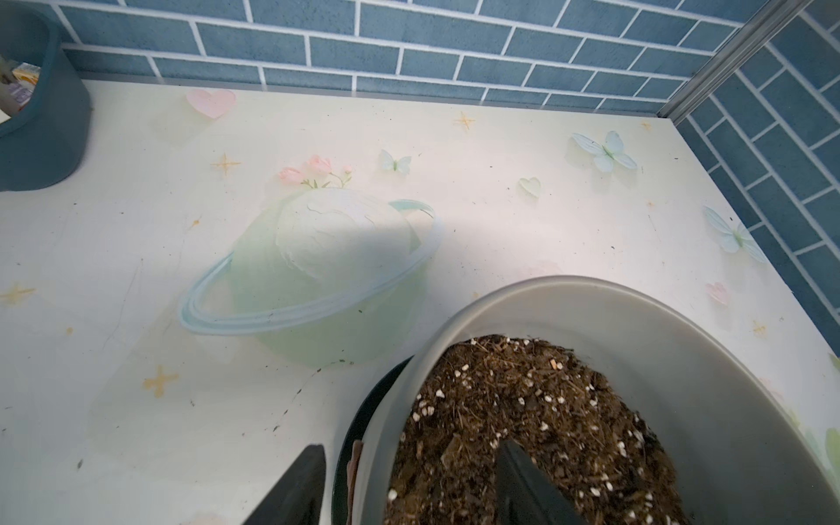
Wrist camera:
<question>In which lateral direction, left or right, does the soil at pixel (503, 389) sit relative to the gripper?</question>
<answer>right</answer>
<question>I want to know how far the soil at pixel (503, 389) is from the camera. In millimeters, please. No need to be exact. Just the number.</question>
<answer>179</answer>
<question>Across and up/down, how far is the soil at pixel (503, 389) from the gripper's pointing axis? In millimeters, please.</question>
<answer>right 56, down 48</answer>
